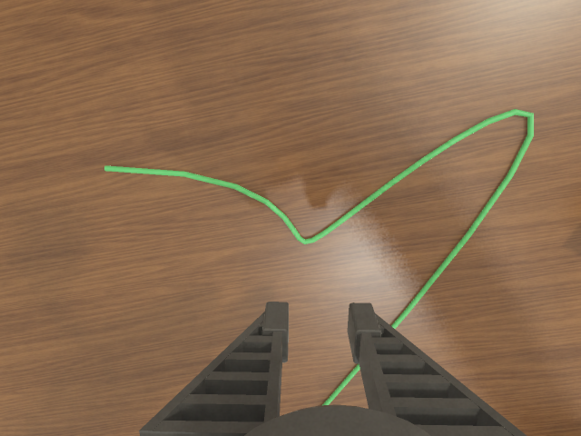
Q1. How far are pixel [432, 194] and pixel [56, 58] from each other, in centimetres?
A1. 22.6 centimeters.

Q2. Pixel [151, 316]: how much farther than pixel [404, 189], in centimetres?
A2. 3.6 centimeters.

Q3. Measure how far pixel [304, 282] and pixel [181, 247] are from each other. Report lengths in centimetres.
A3. 8.3 centimeters.

Q4. Tell me the distance from the viewpoint to pixel [215, 324]. Report lengths in centimetres.
A4. 24.8 centimeters.

Q5. Estimate the real-world distance between pixel [151, 316] and pixel [404, 189]. Report lengths in centimetres.
A5. 18.8 centimeters.

